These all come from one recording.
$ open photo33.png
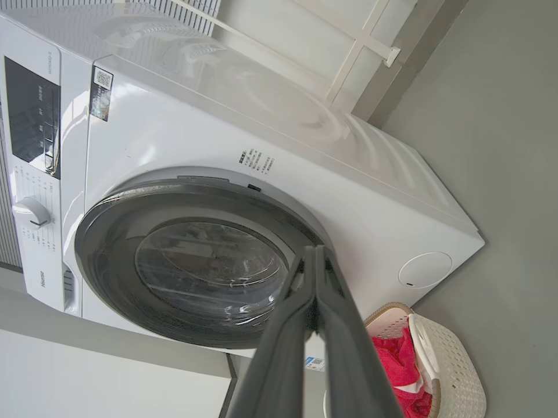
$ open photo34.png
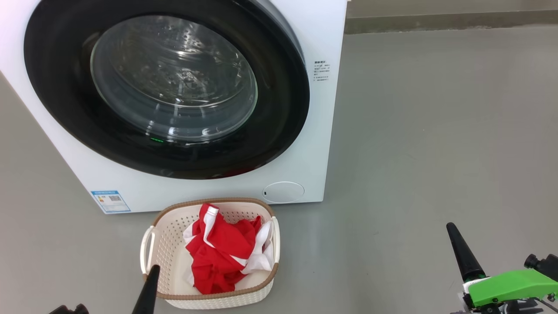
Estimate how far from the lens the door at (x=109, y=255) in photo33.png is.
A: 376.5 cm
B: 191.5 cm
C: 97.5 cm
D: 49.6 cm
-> D
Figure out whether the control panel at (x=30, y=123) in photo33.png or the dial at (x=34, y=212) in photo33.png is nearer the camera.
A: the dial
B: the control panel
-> B
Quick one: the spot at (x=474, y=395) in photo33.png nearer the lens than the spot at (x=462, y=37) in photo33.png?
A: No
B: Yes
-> B
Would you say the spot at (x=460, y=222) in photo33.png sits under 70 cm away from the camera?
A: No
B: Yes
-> B
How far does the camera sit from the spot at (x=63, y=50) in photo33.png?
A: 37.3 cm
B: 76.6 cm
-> A
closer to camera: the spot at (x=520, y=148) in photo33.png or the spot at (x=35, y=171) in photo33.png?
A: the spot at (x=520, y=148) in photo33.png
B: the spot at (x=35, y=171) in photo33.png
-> B
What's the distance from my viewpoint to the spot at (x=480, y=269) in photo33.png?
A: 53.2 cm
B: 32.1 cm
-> A
